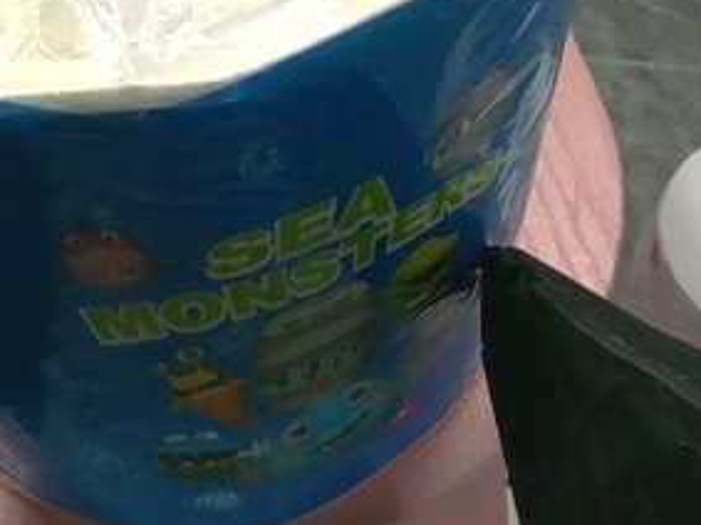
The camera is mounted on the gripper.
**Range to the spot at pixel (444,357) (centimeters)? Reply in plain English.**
In camera coordinates, the spot at pixel (444,357) has a depth of 15.4 cm.

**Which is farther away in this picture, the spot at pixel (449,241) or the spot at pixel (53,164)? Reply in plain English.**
Of the spot at pixel (449,241) and the spot at pixel (53,164), the one sitting further away is the spot at pixel (449,241).

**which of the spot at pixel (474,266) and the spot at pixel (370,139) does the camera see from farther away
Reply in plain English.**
Checking the spot at pixel (474,266) against the spot at pixel (370,139), the farther from the camera turns out to be the spot at pixel (474,266).

